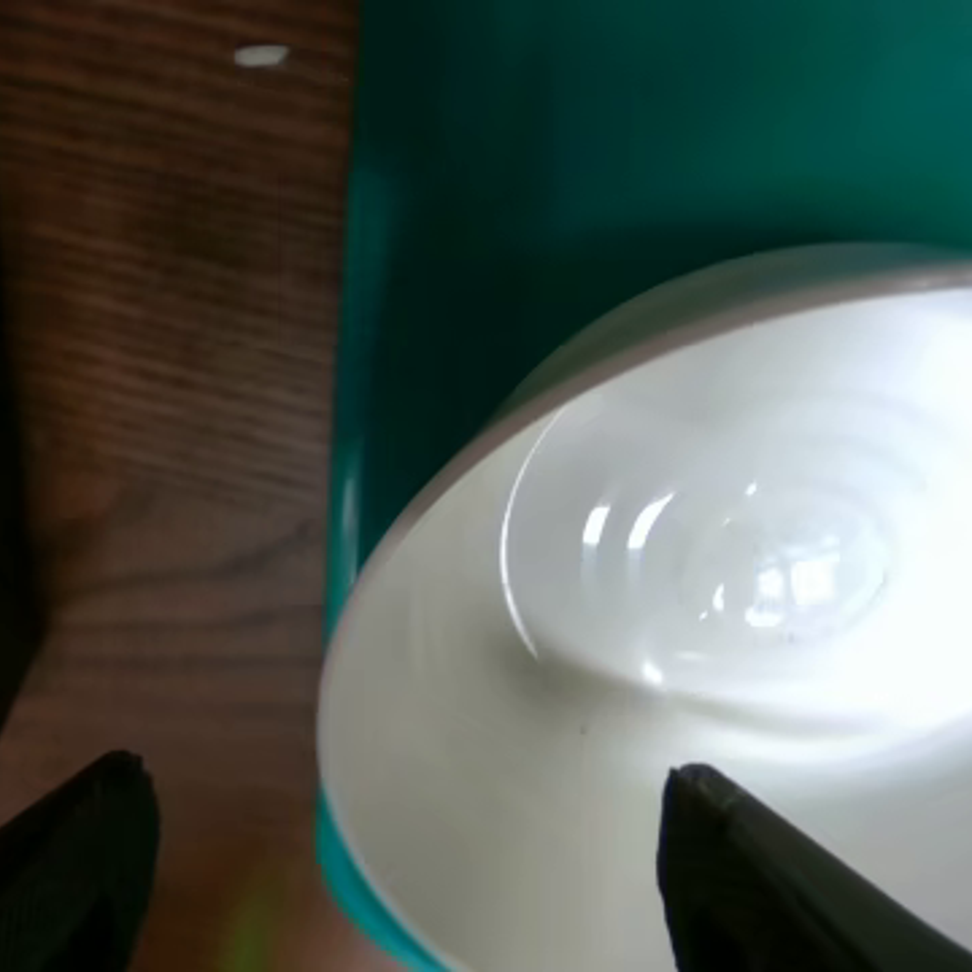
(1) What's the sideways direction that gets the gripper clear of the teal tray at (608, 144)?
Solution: left
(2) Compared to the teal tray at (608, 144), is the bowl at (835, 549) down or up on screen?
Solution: down
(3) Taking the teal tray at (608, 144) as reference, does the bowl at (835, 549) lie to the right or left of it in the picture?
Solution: right
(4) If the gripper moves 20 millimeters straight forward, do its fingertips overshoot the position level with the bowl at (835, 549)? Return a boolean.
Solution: False
